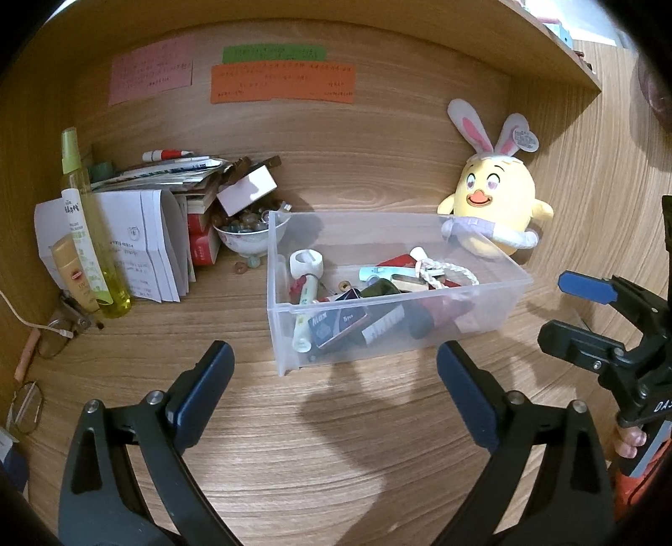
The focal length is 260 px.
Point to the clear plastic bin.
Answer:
(398, 319)

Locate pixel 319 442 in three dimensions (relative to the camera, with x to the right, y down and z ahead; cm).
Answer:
(-1.1, 12.0, 15.3)

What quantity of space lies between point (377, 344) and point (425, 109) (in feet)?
1.225

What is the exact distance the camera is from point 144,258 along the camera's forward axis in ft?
0.708

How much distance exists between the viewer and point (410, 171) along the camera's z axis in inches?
15.99

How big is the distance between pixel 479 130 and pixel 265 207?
1.224ft

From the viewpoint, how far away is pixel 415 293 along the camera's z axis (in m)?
0.181

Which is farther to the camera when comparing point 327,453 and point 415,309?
point 415,309

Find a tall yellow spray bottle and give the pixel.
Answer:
(90,235)

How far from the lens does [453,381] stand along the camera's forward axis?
0.297ft

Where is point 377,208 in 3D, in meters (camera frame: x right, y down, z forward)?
(0.072, -0.109, 0.432)

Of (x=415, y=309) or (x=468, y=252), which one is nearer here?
(x=415, y=309)

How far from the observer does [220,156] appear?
32.3 centimetres

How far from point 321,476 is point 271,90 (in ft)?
1.399

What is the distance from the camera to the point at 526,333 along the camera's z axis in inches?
9.71

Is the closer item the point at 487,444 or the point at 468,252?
the point at 487,444

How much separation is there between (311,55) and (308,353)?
0.376 meters

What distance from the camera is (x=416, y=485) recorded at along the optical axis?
12.4cm

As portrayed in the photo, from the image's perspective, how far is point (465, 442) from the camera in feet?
0.488
